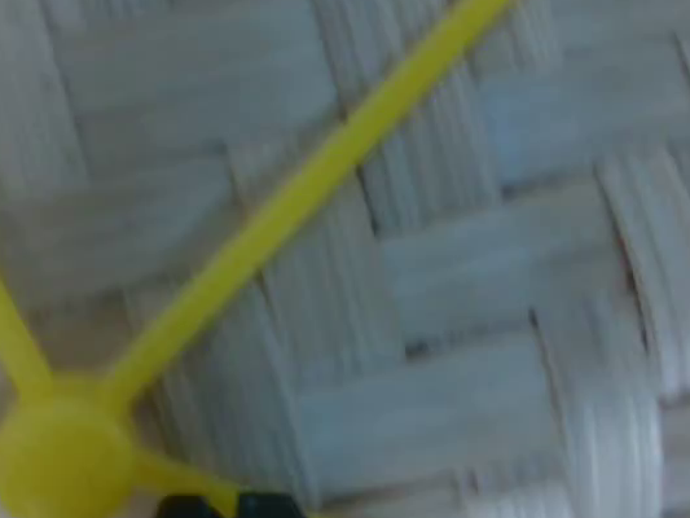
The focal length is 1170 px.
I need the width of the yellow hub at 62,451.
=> 1.4 centimeters.
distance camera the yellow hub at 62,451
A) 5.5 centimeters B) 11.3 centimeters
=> B
